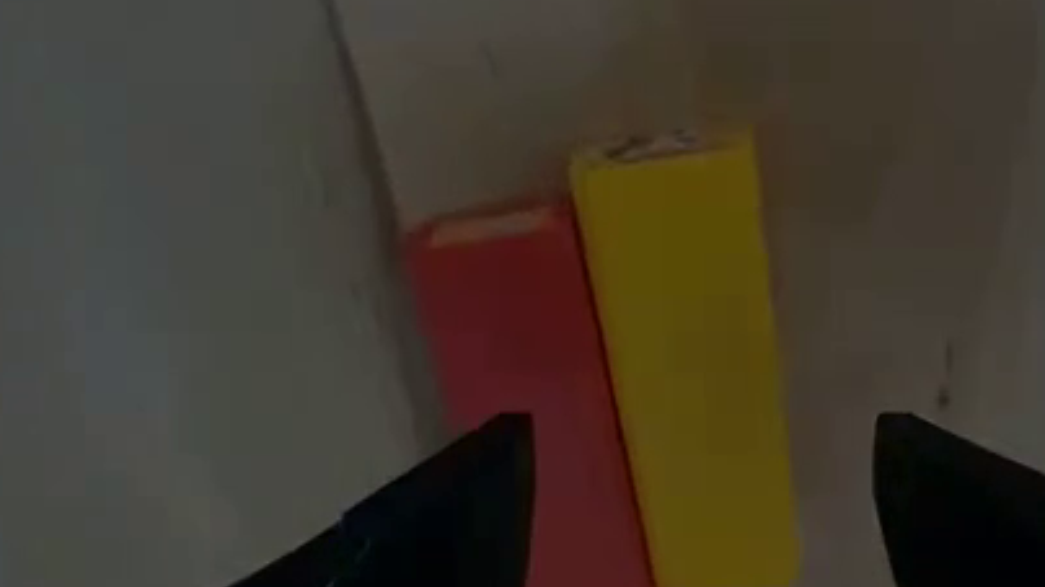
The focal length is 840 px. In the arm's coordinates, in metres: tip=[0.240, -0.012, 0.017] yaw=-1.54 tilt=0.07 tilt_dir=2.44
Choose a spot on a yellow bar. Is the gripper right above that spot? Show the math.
Yellow bar: pixel (686, 363)
Spot straight below the gripper: (708, 387)
Offset right in the image ≈ -0.003 m
Offset up in the image ≈ 0.004 m
Image right, in the arm's axes = (cos(yaw), sin(yaw)) = (cos(-1.54), sin(-1.54)) = (0.031, -1.000)
Image up, in the arm's axes = (-sin(yaw), cos(yaw)) = (1.000, 0.031)
Move = offset right · image right + offset up · image up = -0.003 · (0.031, -1.000) + 0.004 · (1.000, 0.031) = (0.004, 0.003) m
New position = tip + move = (0.240, -0.012) + (0.004, 0.003) = (0.244, -0.009) m
Distance to move = √(0.004² + 0.003²) = 0.005 m
Lined up (within 0.02 m)? 0.005 < 0.02, so yes
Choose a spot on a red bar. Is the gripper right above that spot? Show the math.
Red bar: pixel (547, 360)
Spot straight below the gripper: (708, 387)
Offset right in the image ≈ -0.024 m
Offset up in the image ≈ 0.004 m
Image right, in the arm's axes = (cos(yaw), sin(yaw)) = (cos(-1.54), sin(-1.54)) = (0.031, -1.000)
Image up, in the arm's axes = (-sin(yaw), cos(yaw)) = (1.000, 0.031)
Move = offset right · image right + offset up · image up = -0.024 · (0.031, -1.000) + 0.004 · (1.000, 0.031) = (0.003, 0.024) m
New position = tip + move = (0.240, -0.012) + (0.003, 0.024) = (0.243, 0.012) m
Distance to move = √(0.003² + 0.024²) = 0.024 m
Lined up (within 0.02 m)? 0.024 ≥ 0.02, so no
